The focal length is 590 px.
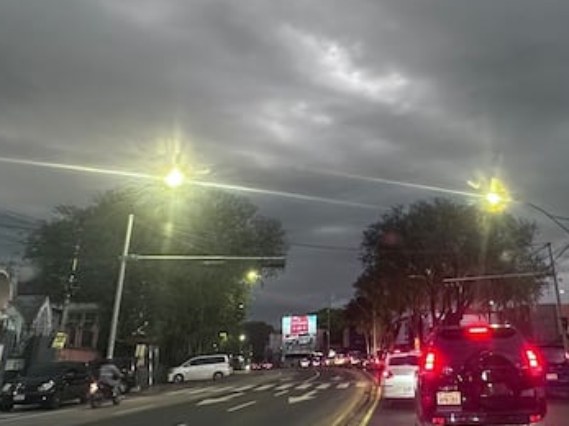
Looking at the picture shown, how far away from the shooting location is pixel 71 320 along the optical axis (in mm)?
56475

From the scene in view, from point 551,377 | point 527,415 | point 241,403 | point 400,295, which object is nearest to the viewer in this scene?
point 527,415

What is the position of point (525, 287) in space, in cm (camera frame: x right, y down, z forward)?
(1903, 601, 4449)

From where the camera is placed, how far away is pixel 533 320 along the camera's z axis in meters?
60.5

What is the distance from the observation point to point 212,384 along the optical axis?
40.6 meters

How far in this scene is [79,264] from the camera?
40449mm

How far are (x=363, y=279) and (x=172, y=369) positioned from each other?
18.4 meters

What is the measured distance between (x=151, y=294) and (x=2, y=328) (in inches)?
370

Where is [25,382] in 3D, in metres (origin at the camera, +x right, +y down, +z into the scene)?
(-9.28, 6.26, 24.87)

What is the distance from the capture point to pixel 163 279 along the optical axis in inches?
1527

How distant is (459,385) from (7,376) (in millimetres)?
29219

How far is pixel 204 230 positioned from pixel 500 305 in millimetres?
23917

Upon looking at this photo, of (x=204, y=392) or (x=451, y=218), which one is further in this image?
(x=451, y=218)

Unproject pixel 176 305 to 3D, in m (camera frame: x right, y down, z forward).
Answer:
(-6.53, 5.89, 40.60)

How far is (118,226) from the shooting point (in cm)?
4117

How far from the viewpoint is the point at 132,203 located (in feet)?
137

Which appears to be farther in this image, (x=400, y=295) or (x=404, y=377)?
(x=400, y=295)

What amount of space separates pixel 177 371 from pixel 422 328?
24.5 metres

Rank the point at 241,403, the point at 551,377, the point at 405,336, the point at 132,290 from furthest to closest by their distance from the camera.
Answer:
the point at 405,336, the point at 132,290, the point at 241,403, the point at 551,377

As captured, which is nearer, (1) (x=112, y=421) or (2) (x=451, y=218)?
(1) (x=112, y=421)

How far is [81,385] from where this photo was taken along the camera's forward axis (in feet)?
85.8

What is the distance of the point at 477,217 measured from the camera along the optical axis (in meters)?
44.9

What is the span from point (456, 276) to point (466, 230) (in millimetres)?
3815
